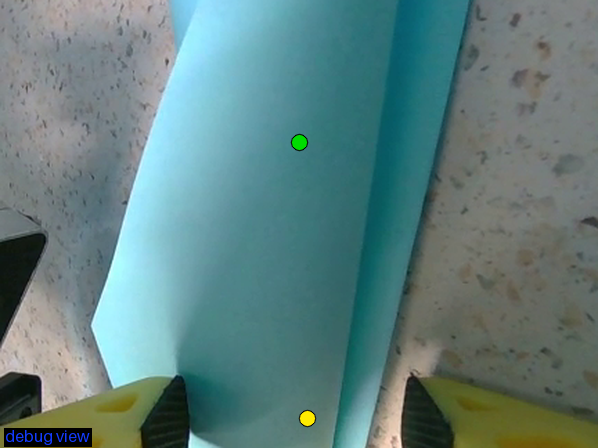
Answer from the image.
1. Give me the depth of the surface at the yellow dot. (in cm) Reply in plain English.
The camera sees the surface at the yellow dot at a depth of 10.2 cm.
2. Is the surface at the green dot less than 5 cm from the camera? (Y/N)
N
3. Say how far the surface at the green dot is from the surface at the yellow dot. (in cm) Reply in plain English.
Measured in 3D, the distance from the surface at the green dot to the surface at the yellow dot is 5.1 cm.
